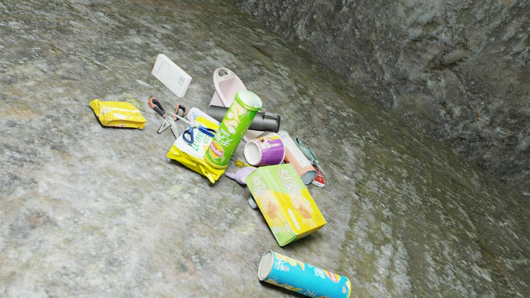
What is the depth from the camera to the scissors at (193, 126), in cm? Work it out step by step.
Edge pixels: (172, 115), (215, 133)
True size across the view ≈ 13.3 cm
Size in the image = sqrt((215 - 172)^2 + (133 - 115)^2) = 47 px
Focal length ≈ 380 px
Distance from the camera = focal length * true size / size in the image = 380 * 13.3 / 47 = 107.5 cm
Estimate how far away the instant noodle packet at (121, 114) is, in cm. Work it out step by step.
Edge pixels: (93, 112), (144, 117)
True size across the view ≈ 14.0 cm
Size in the image = sqrt((144 - 93)^2 + (117 - 112)^2) = 51 px
Distance from the camera = focal length * true size / size in the image = 380 * 14.0 / 51 = 104.3 cm
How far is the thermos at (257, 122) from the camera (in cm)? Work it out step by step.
Edge pixels: (206, 113), (280, 123)
True size across the view ≈ 24.8 cm
Size in the image = sqrt((280 - 206)^2 + (123 - 113)^2) = 75 px
Distance from the camera = focal length * true size / size in the image = 380 * 24.8 / 75 = 125.7 cm
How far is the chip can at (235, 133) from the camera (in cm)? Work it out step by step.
Edge pixels: (253, 92), (209, 165)
True size across the view ≈ 21.8 cm
Size in the image = sqrt((253 - 209)^2 + (165 - 92)^2) = 85 px
Distance from the camera = focal length * true size / size in the image = 380 * 21.8 / 85 = 97.5 cm
